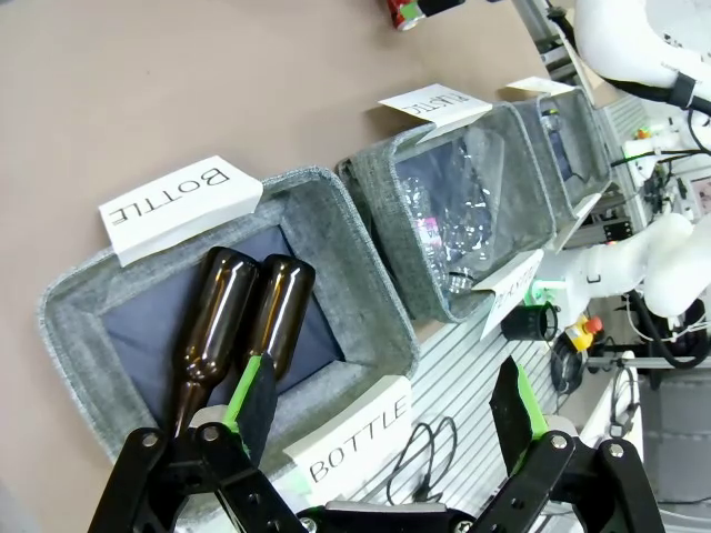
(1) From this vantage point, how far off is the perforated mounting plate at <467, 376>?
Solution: Approximately 29.2 inches.
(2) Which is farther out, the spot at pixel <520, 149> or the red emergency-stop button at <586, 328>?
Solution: The more distant is the red emergency-stop button at <586, 328>.
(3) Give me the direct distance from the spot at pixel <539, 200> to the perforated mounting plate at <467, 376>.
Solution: Straight line: 14.2 inches.
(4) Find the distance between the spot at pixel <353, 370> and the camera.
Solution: Roughly 16.8 inches from the viewpoint.
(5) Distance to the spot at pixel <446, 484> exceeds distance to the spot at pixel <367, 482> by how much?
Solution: Depth difference is 4.0 inches.
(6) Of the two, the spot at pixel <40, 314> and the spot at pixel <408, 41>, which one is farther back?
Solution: The spot at pixel <408, 41> is the more distant one.
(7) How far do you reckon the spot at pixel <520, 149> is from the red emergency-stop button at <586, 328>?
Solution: ~22.9 inches
